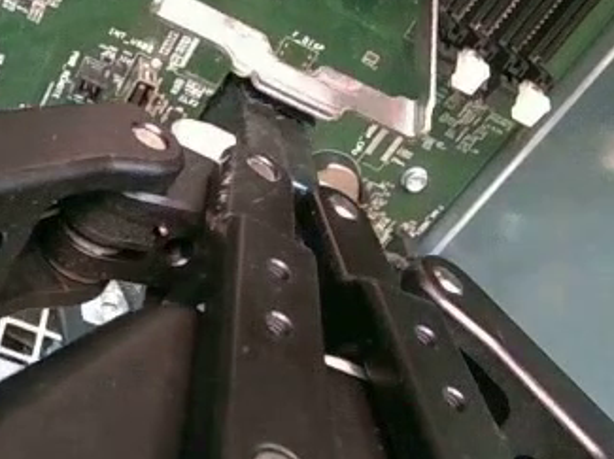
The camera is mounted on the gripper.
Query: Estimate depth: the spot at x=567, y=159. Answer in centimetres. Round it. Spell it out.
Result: twenty-one centimetres
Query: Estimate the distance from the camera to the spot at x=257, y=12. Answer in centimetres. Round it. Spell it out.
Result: twenty centimetres
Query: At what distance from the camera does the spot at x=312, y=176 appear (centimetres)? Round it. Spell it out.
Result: fourteen centimetres
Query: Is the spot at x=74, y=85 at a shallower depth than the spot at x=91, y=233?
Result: no
